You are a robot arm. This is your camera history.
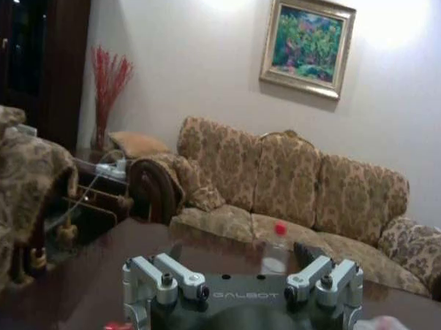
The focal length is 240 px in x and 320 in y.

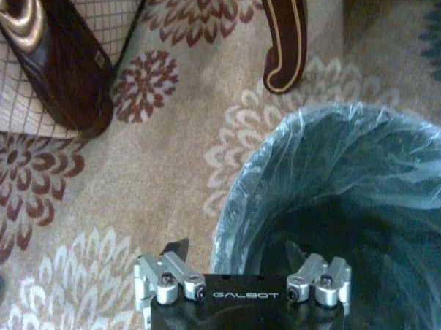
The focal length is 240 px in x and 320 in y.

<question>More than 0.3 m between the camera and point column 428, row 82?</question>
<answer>yes</answer>
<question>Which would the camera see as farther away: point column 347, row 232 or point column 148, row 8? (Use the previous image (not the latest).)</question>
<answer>point column 148, row 8</answer>
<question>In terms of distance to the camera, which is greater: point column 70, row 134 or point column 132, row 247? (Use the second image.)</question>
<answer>point column 70, row 134</answer>
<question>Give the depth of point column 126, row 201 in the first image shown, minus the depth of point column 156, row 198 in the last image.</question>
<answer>0.99 m</answer>
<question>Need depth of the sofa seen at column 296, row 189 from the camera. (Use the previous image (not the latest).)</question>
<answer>2.05 m</answer>
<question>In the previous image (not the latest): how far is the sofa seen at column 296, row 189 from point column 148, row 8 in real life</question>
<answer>2.00 m</answer>
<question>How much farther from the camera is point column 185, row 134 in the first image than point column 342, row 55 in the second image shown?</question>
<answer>1.52 m</answer>
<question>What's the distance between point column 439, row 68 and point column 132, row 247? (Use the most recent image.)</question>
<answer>0.79 m</answer>
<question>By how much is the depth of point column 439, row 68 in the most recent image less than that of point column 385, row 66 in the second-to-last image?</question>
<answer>1.71 m</answer>
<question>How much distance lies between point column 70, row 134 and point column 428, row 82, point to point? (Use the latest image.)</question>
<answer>0.91 m</answer>
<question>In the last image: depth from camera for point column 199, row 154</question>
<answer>0.62 m</answer>
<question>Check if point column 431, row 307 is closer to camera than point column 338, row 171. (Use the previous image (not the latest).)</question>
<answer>yes</answer>
